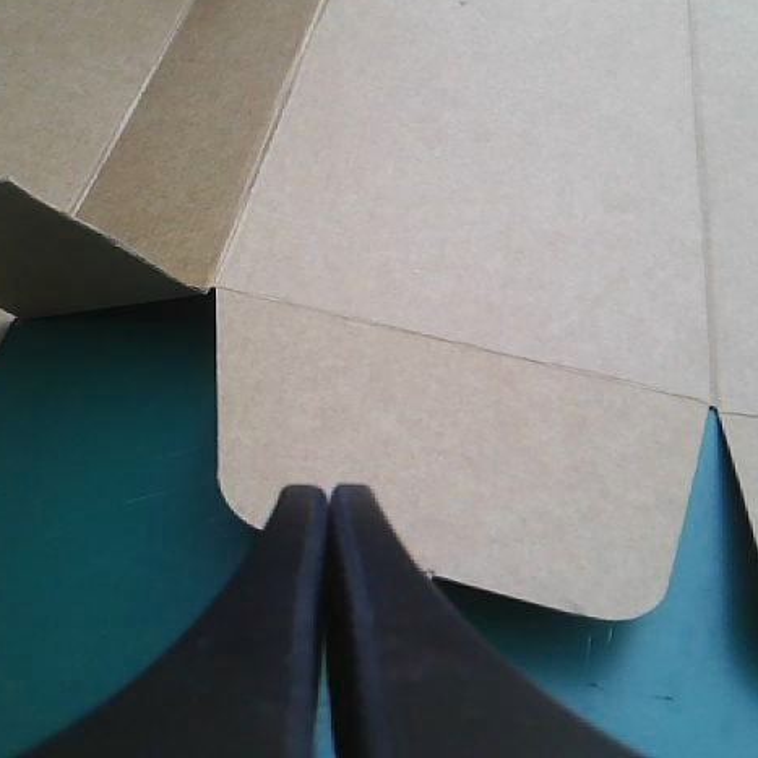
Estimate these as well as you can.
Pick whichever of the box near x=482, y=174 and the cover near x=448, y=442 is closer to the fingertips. the cover
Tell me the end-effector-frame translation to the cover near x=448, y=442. right 1.7 inches, down 2.4 inches, forward 5.6 inches
